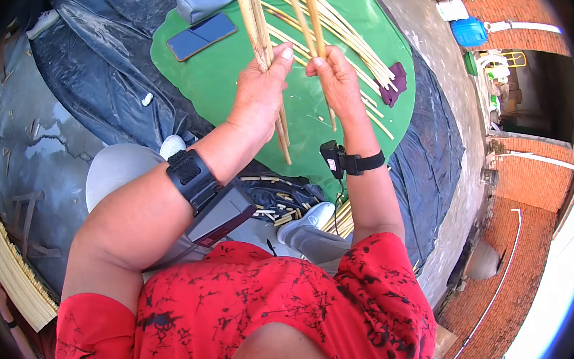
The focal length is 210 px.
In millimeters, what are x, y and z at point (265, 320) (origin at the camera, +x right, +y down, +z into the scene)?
(-20, 135, 163)

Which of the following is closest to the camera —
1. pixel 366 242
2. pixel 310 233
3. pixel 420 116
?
pixel 366 242

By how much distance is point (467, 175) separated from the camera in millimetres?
1924

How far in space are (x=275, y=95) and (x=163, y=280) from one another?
22.9cm

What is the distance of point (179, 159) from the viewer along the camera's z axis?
0.174m

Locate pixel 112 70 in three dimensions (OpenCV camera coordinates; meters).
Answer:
(-0.566, -0.359, 0.416)

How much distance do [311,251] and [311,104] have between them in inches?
17.42

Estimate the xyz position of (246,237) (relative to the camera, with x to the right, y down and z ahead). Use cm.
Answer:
(-15.4, 21.9, 75.0)

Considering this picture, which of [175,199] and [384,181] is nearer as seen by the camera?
[175,199]

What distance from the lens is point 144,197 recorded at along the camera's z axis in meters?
0.154

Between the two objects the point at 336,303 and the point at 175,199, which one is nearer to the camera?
the point at 175,199

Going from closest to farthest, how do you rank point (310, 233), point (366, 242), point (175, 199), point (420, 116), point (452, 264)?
point (175, 199), point (366, 242), point (310, 233), point (420, 116), point (452, 264)

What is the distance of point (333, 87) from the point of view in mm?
267

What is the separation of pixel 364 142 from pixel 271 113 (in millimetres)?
163

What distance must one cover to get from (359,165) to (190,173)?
249 mm

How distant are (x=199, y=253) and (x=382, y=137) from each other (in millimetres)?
646

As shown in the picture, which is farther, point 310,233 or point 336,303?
point 310,233

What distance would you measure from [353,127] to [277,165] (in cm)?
26.5

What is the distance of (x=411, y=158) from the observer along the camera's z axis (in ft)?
3.691

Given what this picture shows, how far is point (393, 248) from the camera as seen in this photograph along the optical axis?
0.269 metres

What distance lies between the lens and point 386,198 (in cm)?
31.4

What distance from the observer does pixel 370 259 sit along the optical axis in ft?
0.844

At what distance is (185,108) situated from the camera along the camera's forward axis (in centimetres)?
55.0
